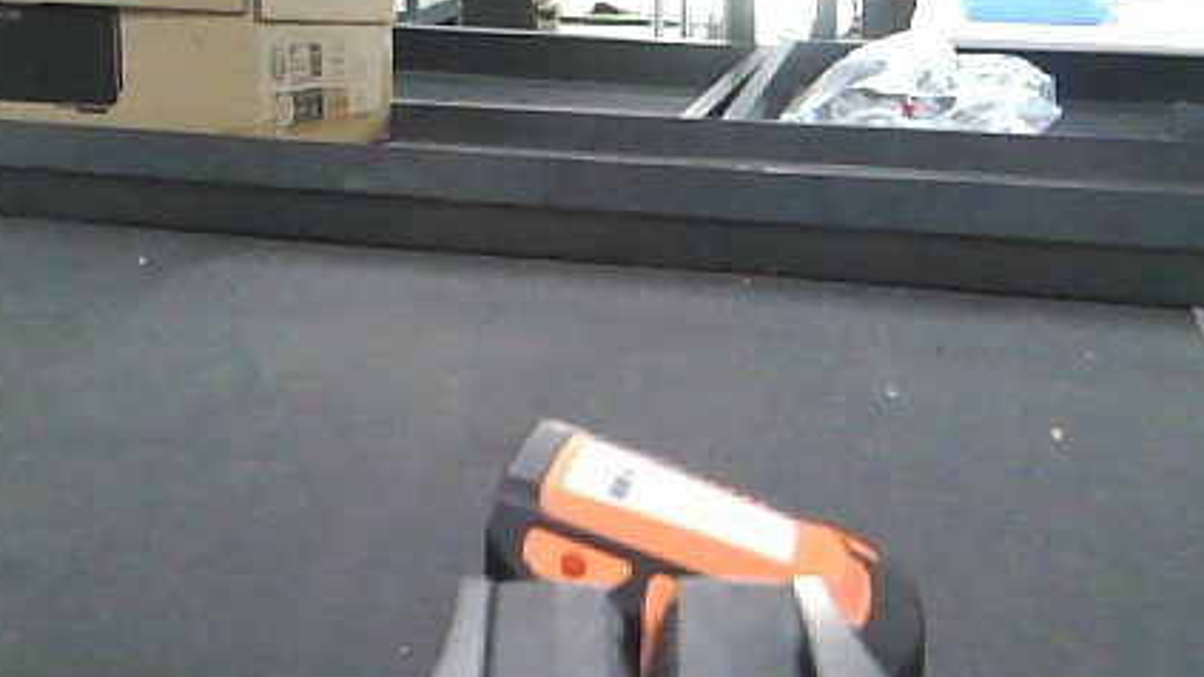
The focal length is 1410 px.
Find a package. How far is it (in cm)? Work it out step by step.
Position in the image: (909, 78)
Edge pixels: (823, 76), (1053, 88)
Apparent size = sqrt((1053 - 823)^2 + (88 - 76)^2) = 230 px
True size ≈ 27.5 cm
Distance = focal length * true size / apparent size = 1410 * 27.5 / 230 = 168.6 cm
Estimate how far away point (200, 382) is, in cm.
82.4
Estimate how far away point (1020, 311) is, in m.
0.924
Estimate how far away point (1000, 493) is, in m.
0.697
